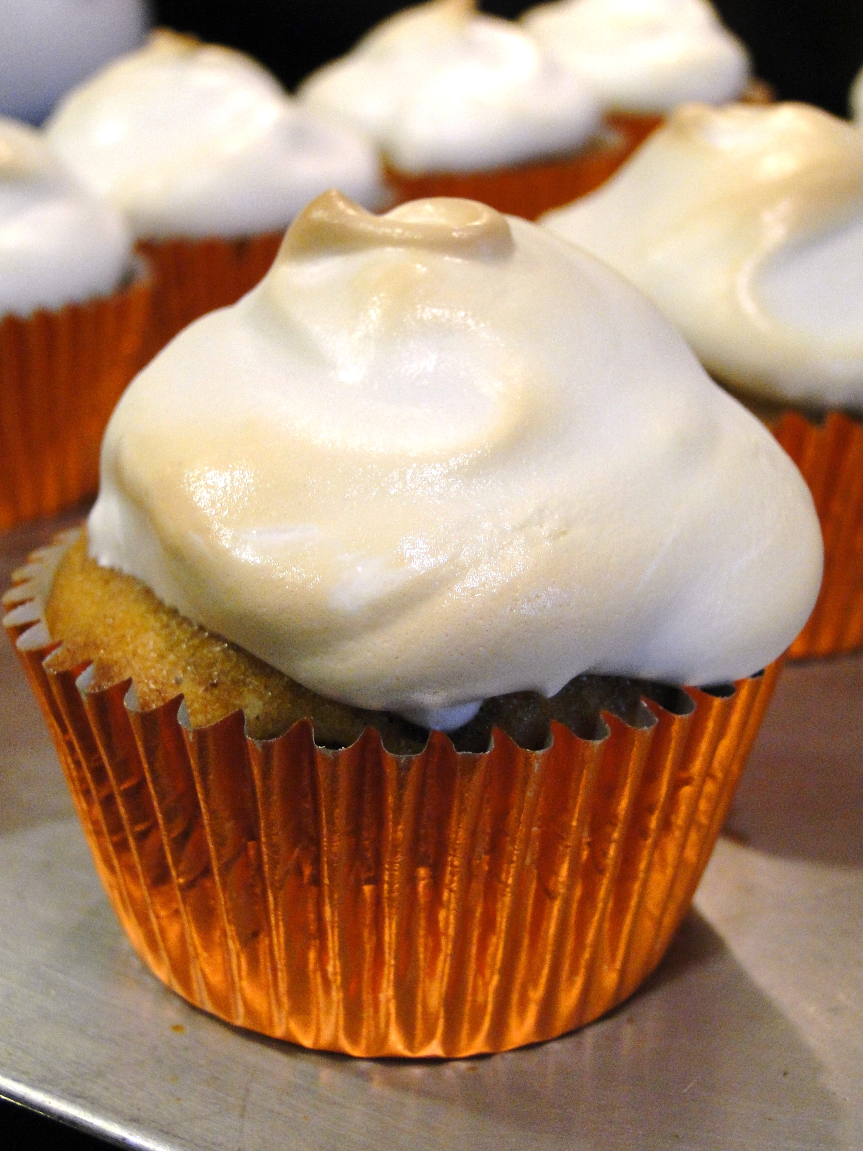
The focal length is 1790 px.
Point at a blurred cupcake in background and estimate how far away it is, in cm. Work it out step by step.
Pixel: (205, 166)
Edges: (72, 92), (378, 205)
Span in pixels = √((378 - 72)² + (205 - 92)²) = 326 px
True span ≈ 6.9 cm
Depth = focal length · true span / span in pixels = 1790 · 6.9 / 326 = 37.9 cm
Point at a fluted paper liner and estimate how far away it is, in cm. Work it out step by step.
Pixel: (201, 277)
Edges: (153, 308), (282, 231)
Span in pixels = √((282 - 153)² + (308 - 231)²) = 150 px
True span ≈ 3.1 cm
Depth = focal length · true span / span in pixels = 1790 · 3.1 / 150 = 37.0 cm
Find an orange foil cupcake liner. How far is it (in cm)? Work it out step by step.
Pixel: (651, 121)
Edges: (612, 130), (773, 91)
Span in pixels = √((773 - 612)² + (130 - 91)²) = 166 px
True span ≈ 4.4 cm
Depth = focal length · true span / span in pixels = 1790 · 4.4 / 166 = 47.4 cm
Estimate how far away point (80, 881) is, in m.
0.270
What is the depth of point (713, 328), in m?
0.292
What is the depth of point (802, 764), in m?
0.293
